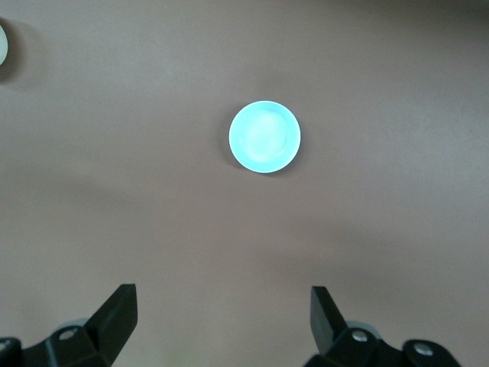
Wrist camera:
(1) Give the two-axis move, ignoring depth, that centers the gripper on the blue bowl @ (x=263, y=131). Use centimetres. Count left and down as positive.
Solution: (-4.6, -11.1)
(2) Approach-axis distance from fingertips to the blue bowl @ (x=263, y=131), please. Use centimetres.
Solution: 38.4
